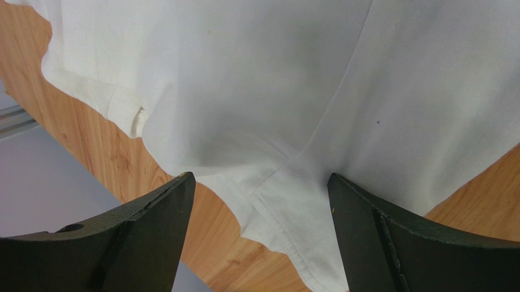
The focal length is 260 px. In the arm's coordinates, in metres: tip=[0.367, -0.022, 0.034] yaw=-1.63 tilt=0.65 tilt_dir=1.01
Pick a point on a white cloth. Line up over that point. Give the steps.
White cloth: pixel (278, 92)
Spot straight below the gripper: (279, 165)
Error right in the picture ~ -0.004 m
Error up in the picture ~ 0.046 m
Picture right, in the arm's axes = (cos(yaw), sin(yaw)) = (cos(-1.63), sin(-1.63)) = (-0.059, -0.998)
Picture up, in the arm's axes = (-sin(yaw), cos(yaw)) = (0.998, -0.059)
Move = error right * picture right + error up * picture up = -0.004 * (-0.059, -0.998) + 0.046 * (0.998, -0.059) = (0.046, 0.001) m
New position = tip + move = (0.367, -0.022) + (0.046, 0.001) = (0.413, -0.021) m
Length of the move = sqrt(0.046**2 + 0.001**2) = 0.046 m
Already lined up (within 0.02 m)? 0.046 >= 0.02, so no
